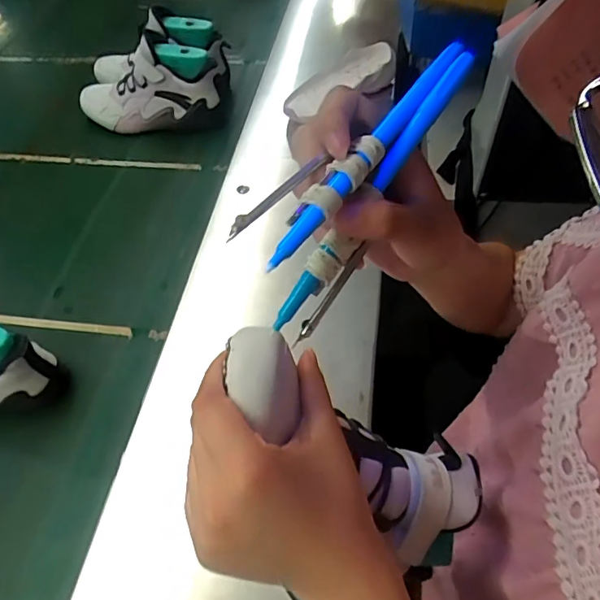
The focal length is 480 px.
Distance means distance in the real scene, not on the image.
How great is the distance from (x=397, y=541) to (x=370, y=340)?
0.227 meters

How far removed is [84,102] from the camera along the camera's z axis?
790mm

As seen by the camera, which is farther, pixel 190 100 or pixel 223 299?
pixel 190 100

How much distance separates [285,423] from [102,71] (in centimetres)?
81.3

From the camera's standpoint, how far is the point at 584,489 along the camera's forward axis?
0.937 feet

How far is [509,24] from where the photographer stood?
0.507 metres

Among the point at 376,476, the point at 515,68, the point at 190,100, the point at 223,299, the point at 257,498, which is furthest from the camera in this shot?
the point at 190,100

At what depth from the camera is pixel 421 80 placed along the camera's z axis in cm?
25.0

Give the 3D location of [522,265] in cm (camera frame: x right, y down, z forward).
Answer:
(19.0, -3.0, 41.4)

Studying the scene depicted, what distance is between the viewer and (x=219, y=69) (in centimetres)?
76.9

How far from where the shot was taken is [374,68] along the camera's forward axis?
768mm

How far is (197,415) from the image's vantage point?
0.746 feet

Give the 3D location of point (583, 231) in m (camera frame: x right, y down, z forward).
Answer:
(0.210, -0.051, 0.358)

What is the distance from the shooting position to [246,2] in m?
1.036

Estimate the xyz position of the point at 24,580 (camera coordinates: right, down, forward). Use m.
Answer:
(-0.249, 0.254, 0.437)

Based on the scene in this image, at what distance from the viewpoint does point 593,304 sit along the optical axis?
1.028 feet

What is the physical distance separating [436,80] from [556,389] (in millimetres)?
216

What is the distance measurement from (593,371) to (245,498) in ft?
0.769

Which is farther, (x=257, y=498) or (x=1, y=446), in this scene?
(x=1, y=446)

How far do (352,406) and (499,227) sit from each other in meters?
0.403

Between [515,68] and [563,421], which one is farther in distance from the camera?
[515,68]

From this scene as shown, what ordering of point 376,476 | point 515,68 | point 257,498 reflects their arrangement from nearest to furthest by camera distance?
1. point 257,498
2. point 376,476
3. point 515,68

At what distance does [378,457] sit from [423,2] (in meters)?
0.697
